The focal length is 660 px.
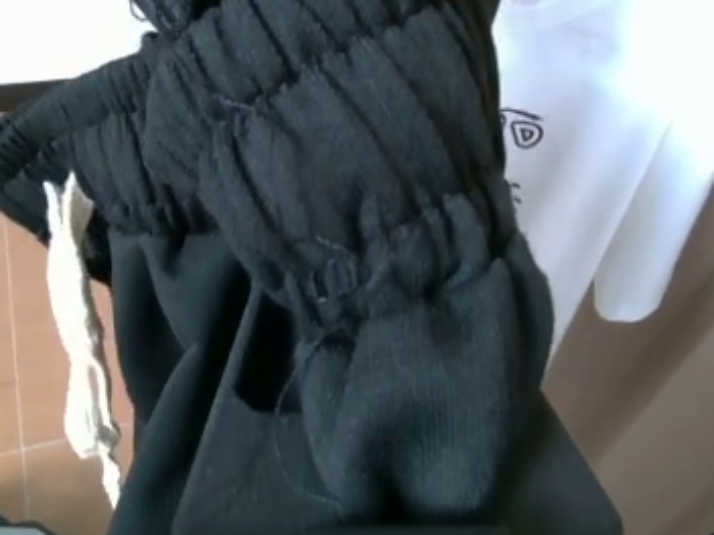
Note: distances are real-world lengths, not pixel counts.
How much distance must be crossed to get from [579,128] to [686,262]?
8.21 inches

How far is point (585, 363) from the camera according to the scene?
0.931 metres

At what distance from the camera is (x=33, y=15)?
5.482 ft

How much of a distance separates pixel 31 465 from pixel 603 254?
1036 millimetres

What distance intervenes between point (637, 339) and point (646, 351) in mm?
17

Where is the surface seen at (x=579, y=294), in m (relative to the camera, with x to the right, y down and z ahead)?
(0.248, 0.030, 0.751)

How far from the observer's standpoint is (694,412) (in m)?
0.808

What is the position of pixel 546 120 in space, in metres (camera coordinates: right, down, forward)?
(0.197, -0.154, 0.688)

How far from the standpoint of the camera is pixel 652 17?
0.586 meters

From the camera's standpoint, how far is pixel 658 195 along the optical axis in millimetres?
643

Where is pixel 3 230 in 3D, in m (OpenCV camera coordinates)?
(-0.843, -0.089, 1.477)

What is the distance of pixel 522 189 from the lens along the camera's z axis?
2.489 feet

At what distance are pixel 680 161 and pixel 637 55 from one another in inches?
4.16

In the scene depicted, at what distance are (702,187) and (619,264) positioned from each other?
0.364 ft

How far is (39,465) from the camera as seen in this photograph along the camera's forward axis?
3.806 feet

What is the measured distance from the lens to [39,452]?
3.857 ft

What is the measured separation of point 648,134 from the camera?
2.069 feet
